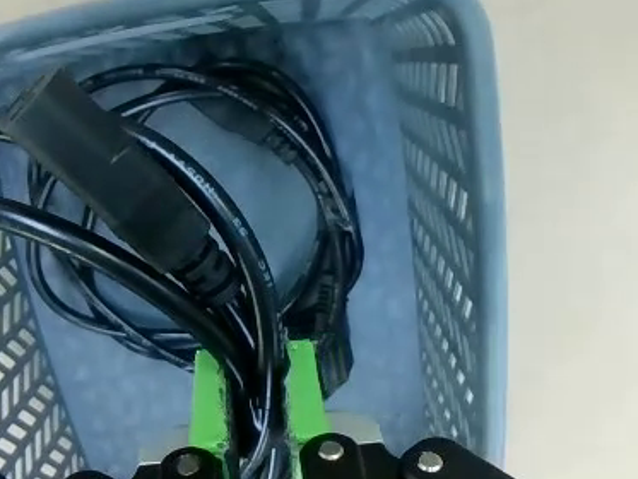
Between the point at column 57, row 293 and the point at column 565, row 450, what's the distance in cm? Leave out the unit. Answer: 30.8
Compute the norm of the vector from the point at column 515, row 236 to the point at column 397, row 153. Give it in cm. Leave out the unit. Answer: 7.5
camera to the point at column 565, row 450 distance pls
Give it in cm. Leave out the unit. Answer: 34.9
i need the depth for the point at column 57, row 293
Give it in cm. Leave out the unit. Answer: 29.6
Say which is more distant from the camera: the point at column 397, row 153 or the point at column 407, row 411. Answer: point at column 407, row 411
